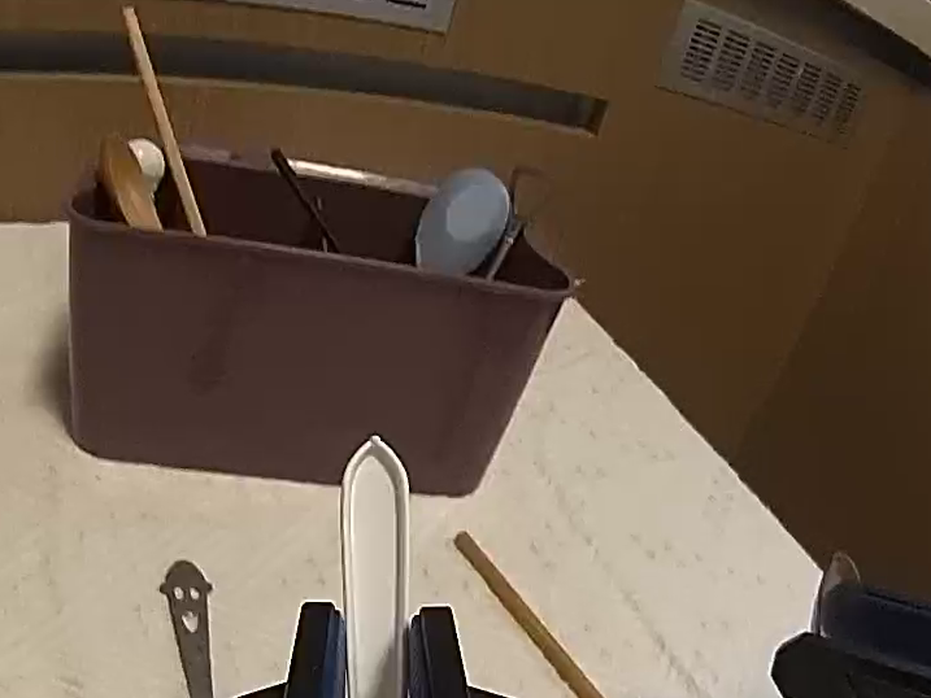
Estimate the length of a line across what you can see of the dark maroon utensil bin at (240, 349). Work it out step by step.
True size ≈ 17.9 cm
Opposite edges: (69, 297), (540, 351)
Size in the image = √((540 − 69)² + (351 − 297)²) = 474 px
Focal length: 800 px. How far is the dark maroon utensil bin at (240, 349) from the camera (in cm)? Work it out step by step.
Depth = focal length × true size / size in the image = 800 × 17.9 / 474 = 30.2 cm
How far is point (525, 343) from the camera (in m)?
0.307
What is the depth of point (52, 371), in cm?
34.6
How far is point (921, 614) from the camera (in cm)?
18.0
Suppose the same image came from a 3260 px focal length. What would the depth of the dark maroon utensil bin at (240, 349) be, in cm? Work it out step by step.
Depth = focal length × true size / size in the image = 3260 × 17.9 / 474 = 123.1 cm
